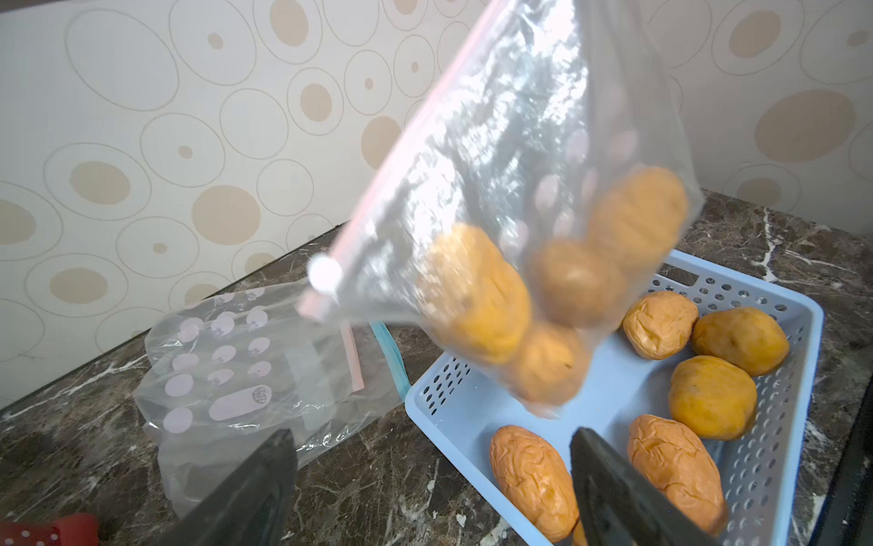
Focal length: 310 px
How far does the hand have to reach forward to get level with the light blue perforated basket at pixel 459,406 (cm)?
Around 19.0 centimeters to go.

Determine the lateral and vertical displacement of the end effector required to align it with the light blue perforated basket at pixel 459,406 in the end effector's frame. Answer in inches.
Go 1.2 inches right and 8.1 inches down.

